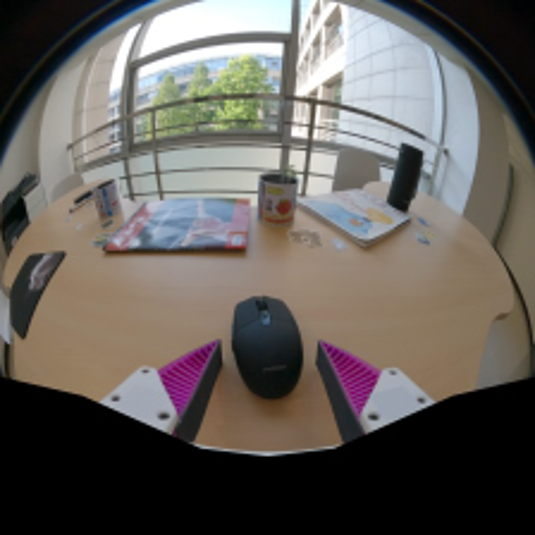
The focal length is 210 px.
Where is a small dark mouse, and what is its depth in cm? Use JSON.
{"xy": [266, 337], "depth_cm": 17.2}
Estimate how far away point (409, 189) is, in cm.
48.3
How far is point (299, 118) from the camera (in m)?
1.299
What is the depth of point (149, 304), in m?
0.231
